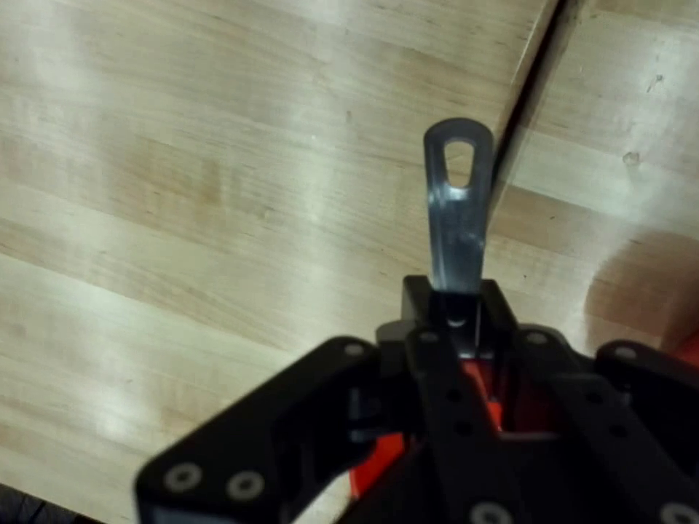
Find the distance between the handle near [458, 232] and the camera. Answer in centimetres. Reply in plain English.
Looks like 15.0 cm.
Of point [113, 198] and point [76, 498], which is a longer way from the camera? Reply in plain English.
The farther one is point [76, 498].
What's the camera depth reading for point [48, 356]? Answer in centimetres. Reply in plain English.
It's roughly 36.4 cm from the lens.
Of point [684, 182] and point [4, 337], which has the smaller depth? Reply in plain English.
It's point [684, 182].
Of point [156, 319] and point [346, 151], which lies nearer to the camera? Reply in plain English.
Point [346, 151] is closest.
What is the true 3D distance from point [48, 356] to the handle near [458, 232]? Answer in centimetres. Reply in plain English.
Best guess: 32.4 cm.
